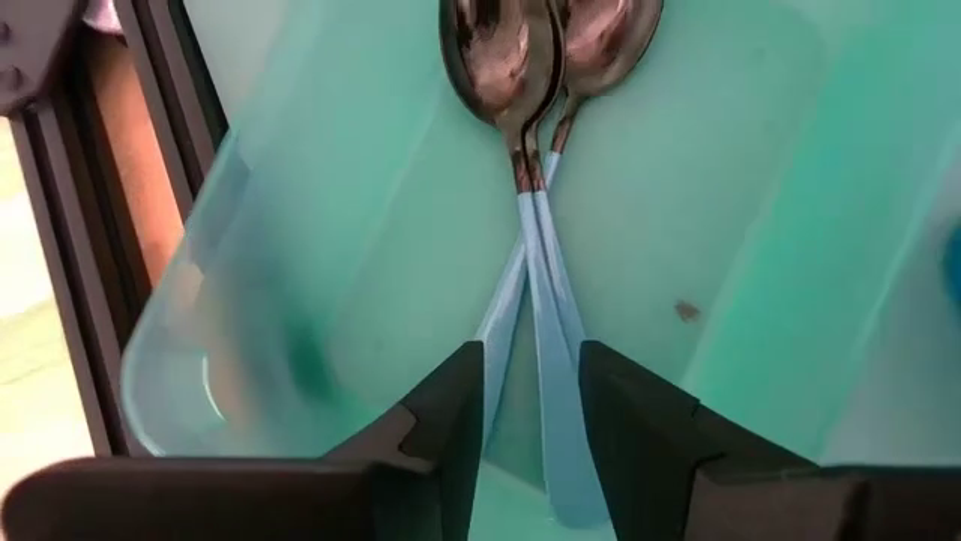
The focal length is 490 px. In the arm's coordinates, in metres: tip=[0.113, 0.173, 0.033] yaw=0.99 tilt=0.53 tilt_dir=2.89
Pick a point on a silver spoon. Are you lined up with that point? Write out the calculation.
Silver spoon: pixel (502, 51)
Spot straight below the gripper: (544, 357)
Error right in the image ≈ -0.010 m
Error up in the image ≈ 0.095 m
Image right, in the arm's axes = (cos(yaw), sin(yaw)) = (cos(0.99), sin(0.99)) = (0.549, 0.836)
Image up, in the arm's axes = (-sin(yaw), cos(yaw)) = (-0.836, 0.549)
Move = error right · image right + error up · image up = -0.010 · (0.549, 0.836) + 0.095 · (-0.836, 0.549) = (-0.085, 0.044) m
Target = tip + move = (0.113, 0.173) + (-0.085, 0.044) = (0.028, 0.217) m
Length of the move = √((-0.085)² + 0.044²) = 0.096 m
Lined up (within 0.02 m)? 0.096 ≥ 0.02, so no
